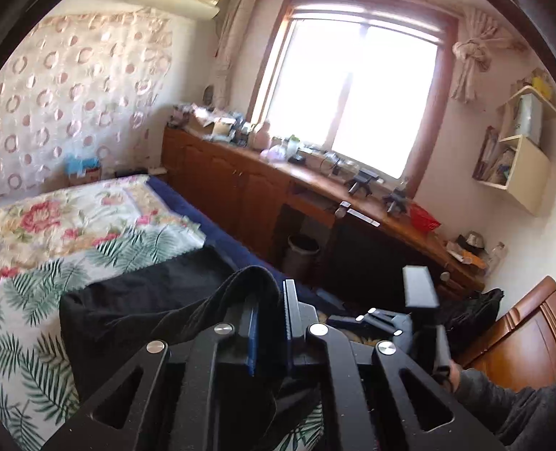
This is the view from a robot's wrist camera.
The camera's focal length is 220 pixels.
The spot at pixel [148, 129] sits 162.7 cm from the camera.
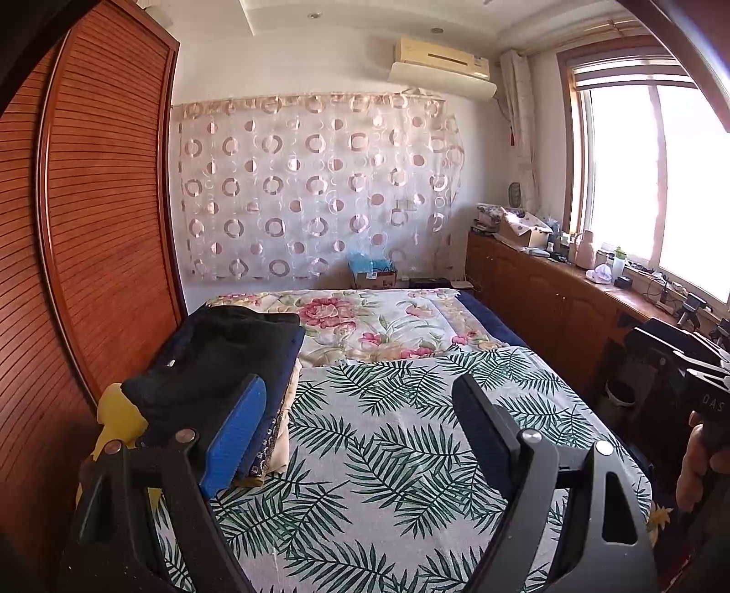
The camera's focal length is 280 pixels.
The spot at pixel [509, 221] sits 163.3 cm from the camera.
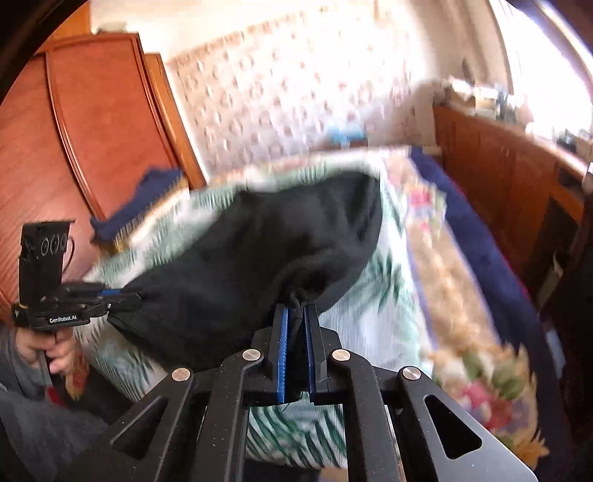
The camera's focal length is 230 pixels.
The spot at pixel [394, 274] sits 20.0 cm from the camera.
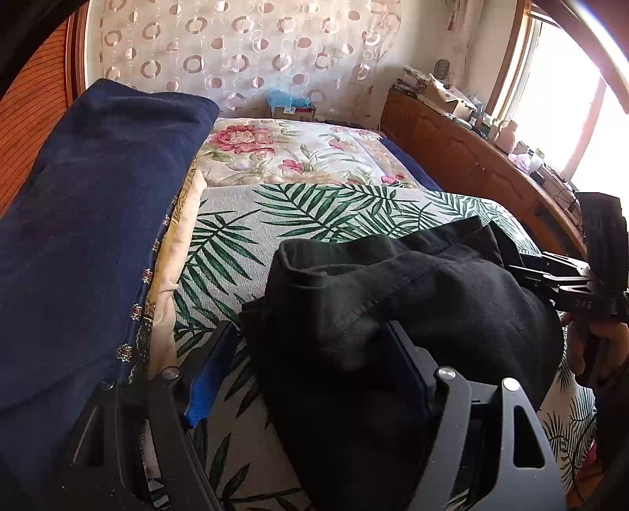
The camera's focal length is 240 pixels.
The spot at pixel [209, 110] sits 14.9 cm from the camera.
